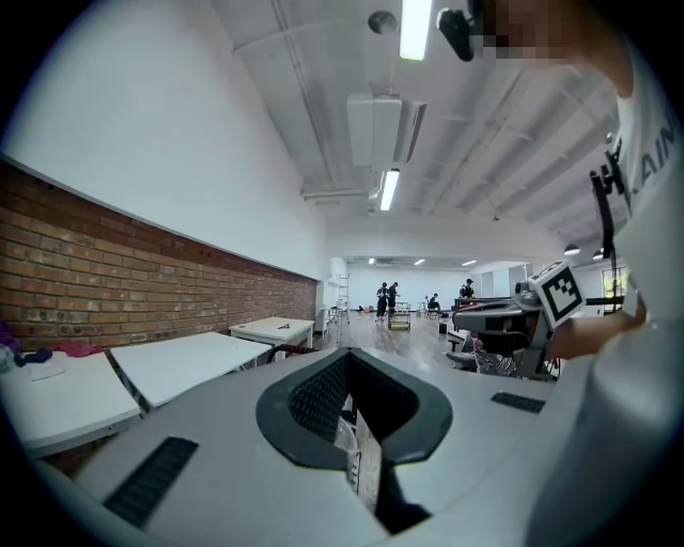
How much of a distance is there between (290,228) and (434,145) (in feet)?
8.55

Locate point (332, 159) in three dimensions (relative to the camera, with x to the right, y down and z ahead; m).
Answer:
(-0.208, -1.858, 2.348)

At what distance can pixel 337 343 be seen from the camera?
3.31m

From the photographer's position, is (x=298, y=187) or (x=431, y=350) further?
(x=431, y=350)

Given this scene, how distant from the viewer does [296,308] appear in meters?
2.85

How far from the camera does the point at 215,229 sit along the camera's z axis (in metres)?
0.97

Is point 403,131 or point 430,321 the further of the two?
point 430,321

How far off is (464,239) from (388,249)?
7.208 feet

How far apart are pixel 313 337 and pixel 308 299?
0.99 m

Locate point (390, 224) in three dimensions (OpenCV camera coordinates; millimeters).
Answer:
(1199, -1251, 4111)

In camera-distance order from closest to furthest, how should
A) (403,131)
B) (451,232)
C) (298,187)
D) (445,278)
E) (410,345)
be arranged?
1. (403,131)
2. (298,187)
3. (410,345)
4. (451,232)
5. (445,278)

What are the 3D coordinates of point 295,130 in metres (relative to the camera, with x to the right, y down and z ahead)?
(-0.640, -1.810, 1.626)

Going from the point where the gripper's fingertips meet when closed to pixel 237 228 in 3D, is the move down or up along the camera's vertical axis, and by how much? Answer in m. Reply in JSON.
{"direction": "up", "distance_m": 0.427}

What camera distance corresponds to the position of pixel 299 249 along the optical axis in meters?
2.59

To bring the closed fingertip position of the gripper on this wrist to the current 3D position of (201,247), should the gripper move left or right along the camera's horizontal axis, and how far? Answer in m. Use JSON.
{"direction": "left", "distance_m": 1.094}

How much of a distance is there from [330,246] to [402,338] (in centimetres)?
299.7

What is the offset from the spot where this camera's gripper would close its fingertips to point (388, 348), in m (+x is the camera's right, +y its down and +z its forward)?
(0.860, 1.507, 2.911)

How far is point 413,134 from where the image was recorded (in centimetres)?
133.0

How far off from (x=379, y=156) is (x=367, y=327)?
4.58m

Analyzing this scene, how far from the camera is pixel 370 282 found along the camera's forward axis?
5.45m

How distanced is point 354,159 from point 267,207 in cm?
118.7

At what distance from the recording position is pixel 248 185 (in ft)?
4.14

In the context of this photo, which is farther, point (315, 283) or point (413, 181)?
point (315, 283)

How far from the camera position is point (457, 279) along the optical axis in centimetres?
495.0

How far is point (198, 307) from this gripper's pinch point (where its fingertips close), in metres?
1.40

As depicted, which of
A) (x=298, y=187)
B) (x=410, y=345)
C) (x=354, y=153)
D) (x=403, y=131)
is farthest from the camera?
(x=410, y=345)

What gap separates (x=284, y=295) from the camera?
238.7cm
